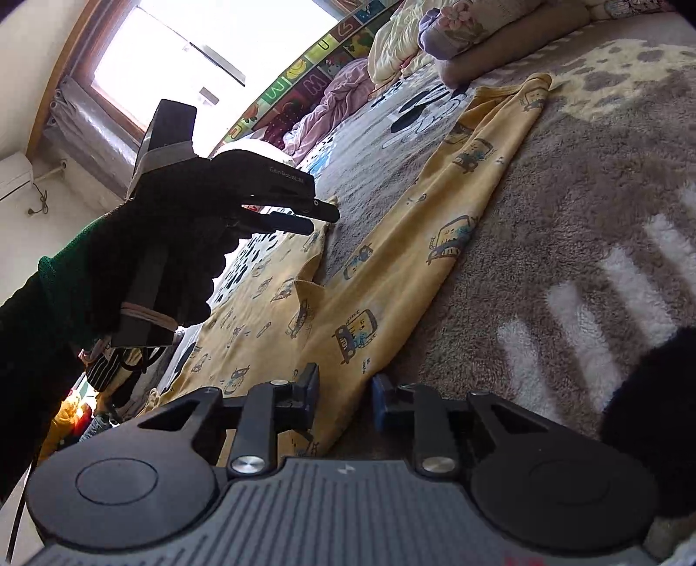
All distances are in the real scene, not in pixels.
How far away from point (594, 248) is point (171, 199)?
0.23m

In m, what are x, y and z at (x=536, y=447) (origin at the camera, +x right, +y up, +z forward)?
(0.041, -0.032, 0.054)

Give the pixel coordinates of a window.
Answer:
[195,57]

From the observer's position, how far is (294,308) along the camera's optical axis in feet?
0.86

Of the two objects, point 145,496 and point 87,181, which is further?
point 87,181

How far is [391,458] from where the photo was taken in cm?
11.0

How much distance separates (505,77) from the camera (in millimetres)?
262

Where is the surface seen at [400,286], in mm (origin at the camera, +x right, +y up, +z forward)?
(29, 4, 167)

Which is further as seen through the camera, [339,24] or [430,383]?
[339,24]

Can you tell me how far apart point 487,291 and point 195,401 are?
11.6 centimetres

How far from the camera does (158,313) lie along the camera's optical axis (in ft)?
0.60

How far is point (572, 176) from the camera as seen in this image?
0.12 meters

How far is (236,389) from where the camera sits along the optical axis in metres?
0.24

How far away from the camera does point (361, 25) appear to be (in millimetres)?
1260

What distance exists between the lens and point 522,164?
0.497 feet

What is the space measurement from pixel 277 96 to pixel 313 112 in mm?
456

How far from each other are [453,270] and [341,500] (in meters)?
0.12

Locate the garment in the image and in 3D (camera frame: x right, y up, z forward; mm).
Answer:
[435, 227], at (52, 38, 178)

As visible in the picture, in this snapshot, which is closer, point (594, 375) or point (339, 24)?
point (594, 375)
